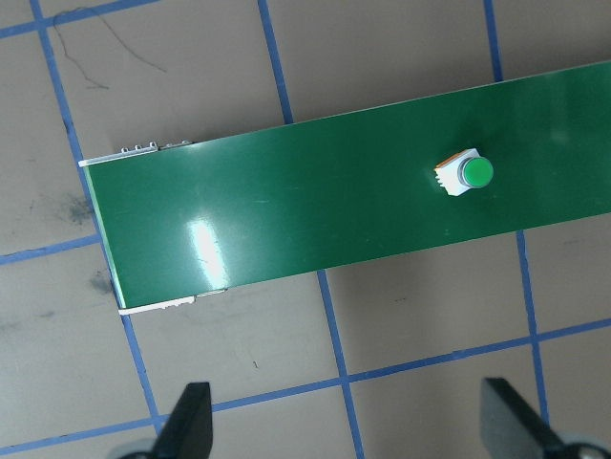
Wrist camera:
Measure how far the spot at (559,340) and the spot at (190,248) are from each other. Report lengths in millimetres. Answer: 457 millimetres
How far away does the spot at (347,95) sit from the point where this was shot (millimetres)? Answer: 495 millimetres
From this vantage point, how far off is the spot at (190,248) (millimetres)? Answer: 444 millimetres
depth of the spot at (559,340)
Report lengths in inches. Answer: 21.4 inches
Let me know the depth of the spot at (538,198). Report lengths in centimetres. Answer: 44.0 centimetres
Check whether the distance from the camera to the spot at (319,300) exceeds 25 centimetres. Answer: yes
